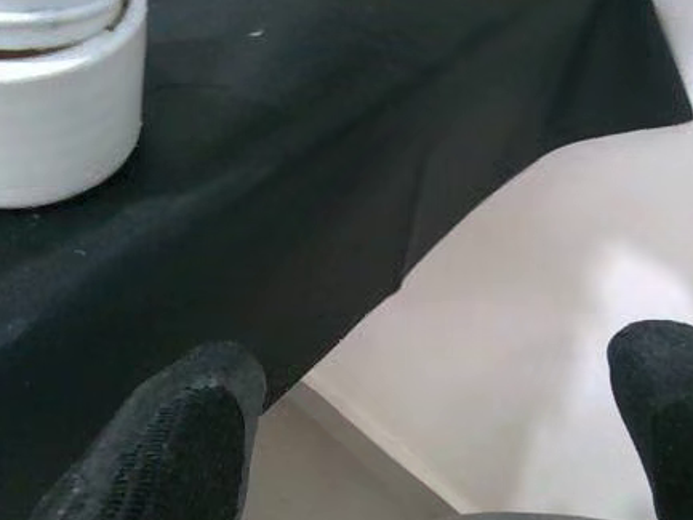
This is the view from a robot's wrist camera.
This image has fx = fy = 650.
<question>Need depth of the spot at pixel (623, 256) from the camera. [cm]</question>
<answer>45.7 cm.</answer>
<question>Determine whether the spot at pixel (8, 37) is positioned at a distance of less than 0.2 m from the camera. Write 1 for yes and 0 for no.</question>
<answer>1</answer>
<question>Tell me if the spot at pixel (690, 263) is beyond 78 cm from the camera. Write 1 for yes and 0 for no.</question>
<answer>0</answer>
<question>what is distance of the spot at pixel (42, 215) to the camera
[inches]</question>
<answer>6.9 in.</answer>
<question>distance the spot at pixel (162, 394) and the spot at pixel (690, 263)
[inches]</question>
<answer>16.7 in.</answer>
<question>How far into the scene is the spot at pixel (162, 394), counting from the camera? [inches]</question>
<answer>3.2 in.</answer>
